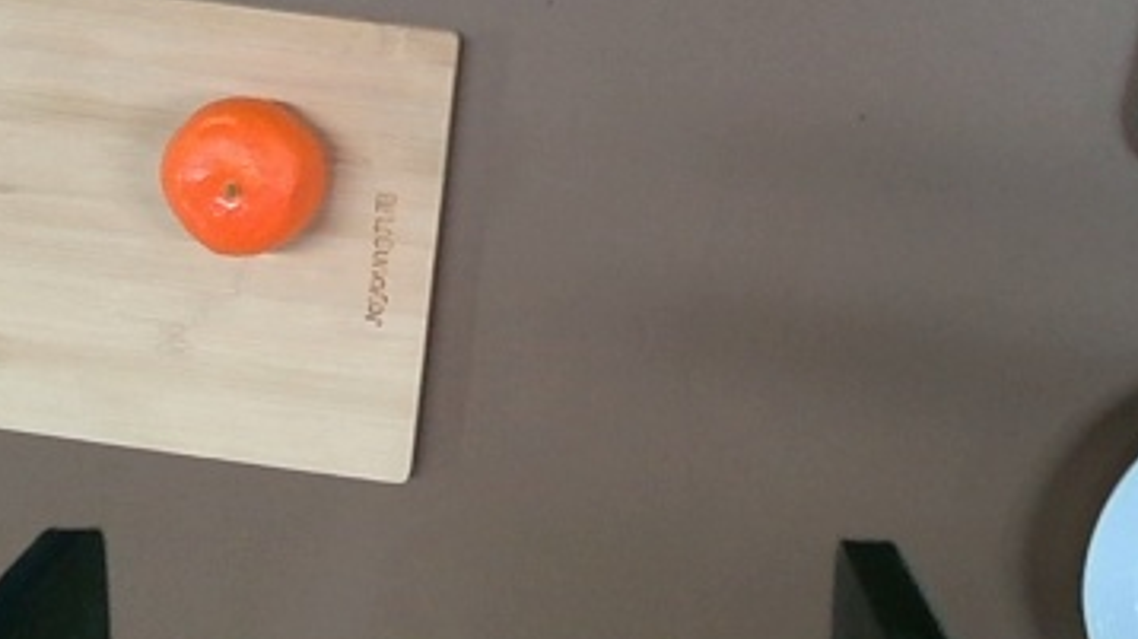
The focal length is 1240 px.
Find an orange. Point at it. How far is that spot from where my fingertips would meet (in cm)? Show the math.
Where the fingertips would meet: at (473, 606), depth ≈ 16.4 cm
Orange: at (246, 160), depth ≈ 56.1 cm
Ahead = object depth - fingertip depth = 56.1 - 16.4 = 39.7 cm
Right of the fingertips ≈ -12.8 cm
Down from the fingertips ≈ -5.3 cm
Total distance = √(ahead² + right² + down²) = √(39.7² + (-12.8)² + (-5.3)²) = 42.0 cm
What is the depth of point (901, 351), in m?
0.64
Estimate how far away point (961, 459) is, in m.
0.65
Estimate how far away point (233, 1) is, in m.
0.61
